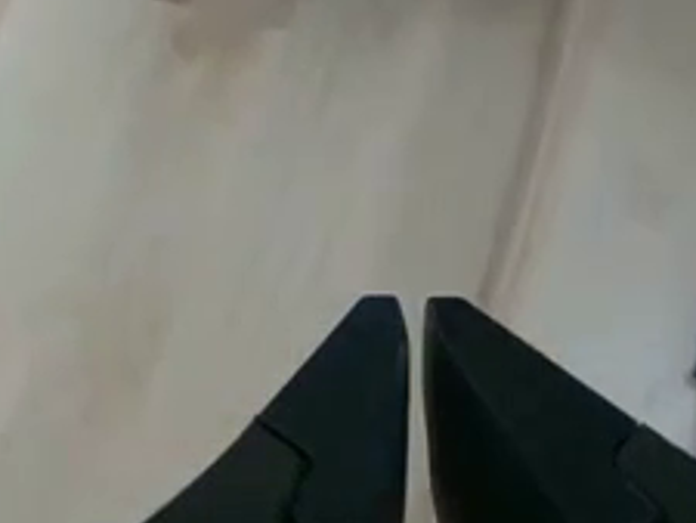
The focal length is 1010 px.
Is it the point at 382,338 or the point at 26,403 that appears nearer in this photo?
the point at 382,338

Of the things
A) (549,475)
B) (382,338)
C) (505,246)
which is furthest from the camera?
(505,246)

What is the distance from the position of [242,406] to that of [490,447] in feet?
0.61

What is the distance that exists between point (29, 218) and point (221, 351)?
0.07 metres

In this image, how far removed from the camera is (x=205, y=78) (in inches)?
11.28

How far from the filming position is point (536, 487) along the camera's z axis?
6.8 centimetres

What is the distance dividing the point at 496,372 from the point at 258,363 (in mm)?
181

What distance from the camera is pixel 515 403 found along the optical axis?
0.08m

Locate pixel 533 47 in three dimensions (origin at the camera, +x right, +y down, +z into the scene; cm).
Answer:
(5.2, -6.0, 27.8)

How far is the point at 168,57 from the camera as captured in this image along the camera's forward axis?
29.0 centimetres

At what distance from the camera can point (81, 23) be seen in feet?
0.97

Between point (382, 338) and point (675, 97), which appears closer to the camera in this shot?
point (382, 338)

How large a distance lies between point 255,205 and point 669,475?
0.699 ft

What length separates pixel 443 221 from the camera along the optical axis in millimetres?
267

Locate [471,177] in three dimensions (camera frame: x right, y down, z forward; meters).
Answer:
(0.033, -0.023, 0.270)

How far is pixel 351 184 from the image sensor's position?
27.3 cm

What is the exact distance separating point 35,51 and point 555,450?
259 mm

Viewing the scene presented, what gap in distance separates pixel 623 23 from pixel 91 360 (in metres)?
0.17

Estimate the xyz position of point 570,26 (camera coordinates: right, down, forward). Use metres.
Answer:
(0.063, -0.066, 0.279)

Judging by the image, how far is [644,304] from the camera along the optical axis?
0.840 ft

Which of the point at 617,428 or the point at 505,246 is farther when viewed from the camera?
the point at 505,246

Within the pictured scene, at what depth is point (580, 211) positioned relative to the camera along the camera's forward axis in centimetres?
26.4

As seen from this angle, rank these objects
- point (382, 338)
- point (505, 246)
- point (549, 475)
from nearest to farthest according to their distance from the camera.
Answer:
point (549, 475), point (382, 338), point (505, 246)
